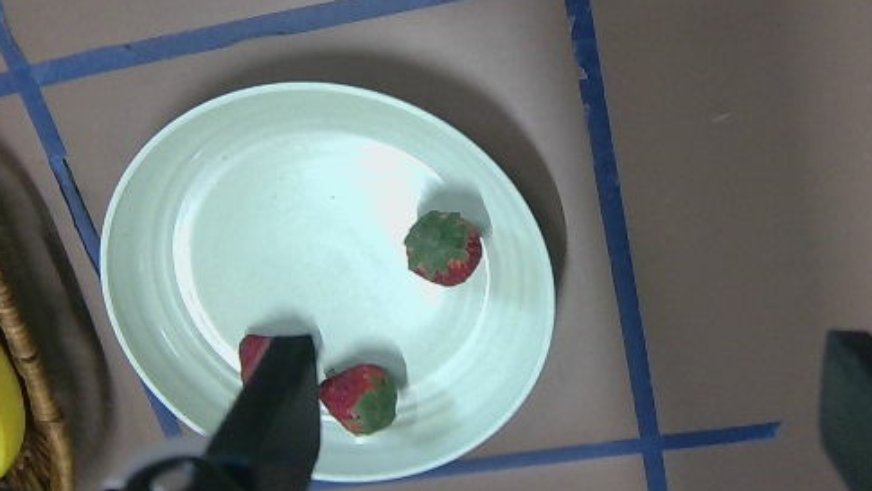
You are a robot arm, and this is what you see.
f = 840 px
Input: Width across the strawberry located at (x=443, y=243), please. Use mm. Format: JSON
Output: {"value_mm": 30}
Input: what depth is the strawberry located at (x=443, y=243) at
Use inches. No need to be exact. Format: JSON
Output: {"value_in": 13}
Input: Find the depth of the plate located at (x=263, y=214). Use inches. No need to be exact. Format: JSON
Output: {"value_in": 14}
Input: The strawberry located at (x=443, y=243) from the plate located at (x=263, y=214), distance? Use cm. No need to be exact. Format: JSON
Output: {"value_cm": 9}
